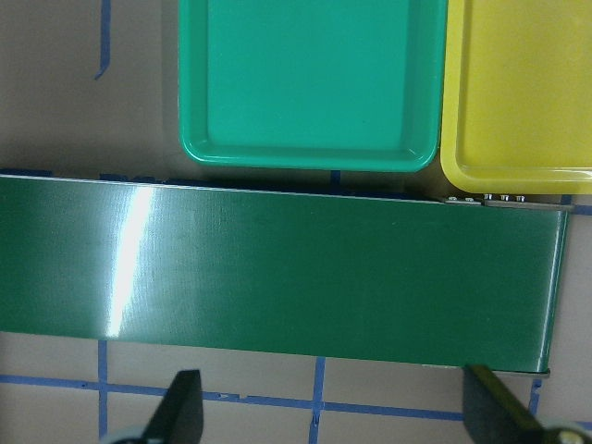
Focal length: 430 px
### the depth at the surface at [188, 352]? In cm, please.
Estimated at 48.0 cm.

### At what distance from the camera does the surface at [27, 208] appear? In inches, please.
Estimated at 15.4 in.

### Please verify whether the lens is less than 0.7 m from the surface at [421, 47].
yes

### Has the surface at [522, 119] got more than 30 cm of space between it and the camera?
yes

